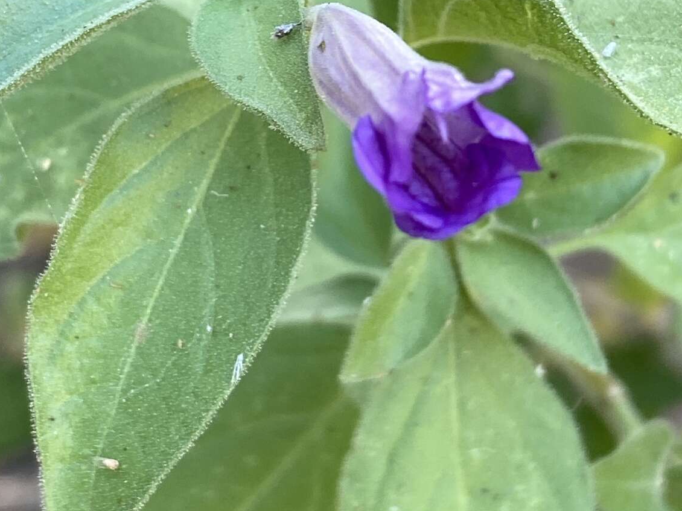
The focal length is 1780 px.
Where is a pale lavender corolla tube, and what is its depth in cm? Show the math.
Pixel: (415, 125)
Edge pixels: (311, 11), (494, 209)
Size in the image = √((494 - 311)² + (209 - 11)²) = 270 px
Actual size ≈ 2.5 cm
Depth = focal length × actual size / size in the image = 1780 × 2.5 / 270 = 16.5 cm
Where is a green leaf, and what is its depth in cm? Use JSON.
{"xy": [158, 304], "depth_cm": 17.3}
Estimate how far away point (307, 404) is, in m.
0.233
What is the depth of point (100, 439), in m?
0.166
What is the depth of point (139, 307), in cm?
17.2
